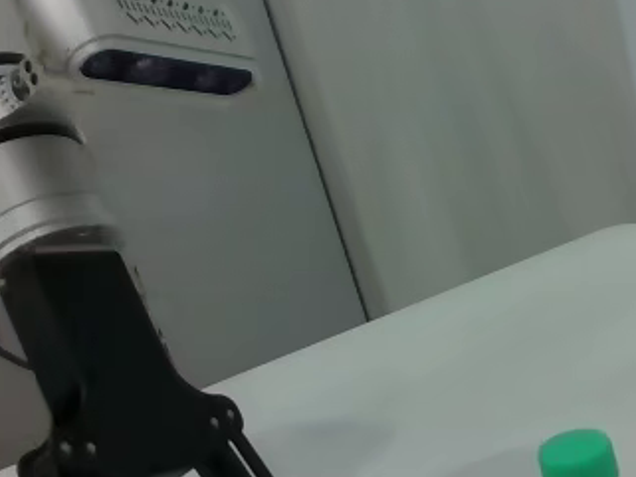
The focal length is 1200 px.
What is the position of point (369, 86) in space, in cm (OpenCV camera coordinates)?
(7.8, -23.2, 183.1)

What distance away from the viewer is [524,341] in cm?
75.1

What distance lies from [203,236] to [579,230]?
3.571ft

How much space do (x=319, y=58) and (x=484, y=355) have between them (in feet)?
4.35

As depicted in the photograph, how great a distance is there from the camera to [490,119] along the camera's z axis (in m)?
1.45

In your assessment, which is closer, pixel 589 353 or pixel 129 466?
pixel 129 466

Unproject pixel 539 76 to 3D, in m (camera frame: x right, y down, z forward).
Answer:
(0.238, -0.175, 1.278)

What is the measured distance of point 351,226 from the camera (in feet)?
7.28

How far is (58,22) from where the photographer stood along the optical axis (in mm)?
433

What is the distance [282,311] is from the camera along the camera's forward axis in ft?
7.64

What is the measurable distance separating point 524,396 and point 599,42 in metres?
0.56

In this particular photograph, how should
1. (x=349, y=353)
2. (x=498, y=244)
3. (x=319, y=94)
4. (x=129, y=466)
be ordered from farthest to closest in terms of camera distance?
(x=319, y=94) → (x=498, y=244) → (x=349, y=353) → (x=129, y=466)

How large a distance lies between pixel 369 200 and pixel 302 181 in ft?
0.89

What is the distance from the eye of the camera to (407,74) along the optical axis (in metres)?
1.66

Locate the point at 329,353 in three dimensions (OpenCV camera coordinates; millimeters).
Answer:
(8, 80, 829)

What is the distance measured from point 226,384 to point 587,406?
278 millimetres

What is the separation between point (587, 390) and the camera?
2.157 ft

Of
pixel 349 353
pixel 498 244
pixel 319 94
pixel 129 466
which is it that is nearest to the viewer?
pixel 129 466

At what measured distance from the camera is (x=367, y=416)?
0.71m

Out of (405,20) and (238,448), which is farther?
(405,20)

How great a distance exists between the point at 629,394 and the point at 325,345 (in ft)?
0.86

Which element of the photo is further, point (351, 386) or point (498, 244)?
point (498, 244)

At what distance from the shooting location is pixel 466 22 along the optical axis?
4.636 feet
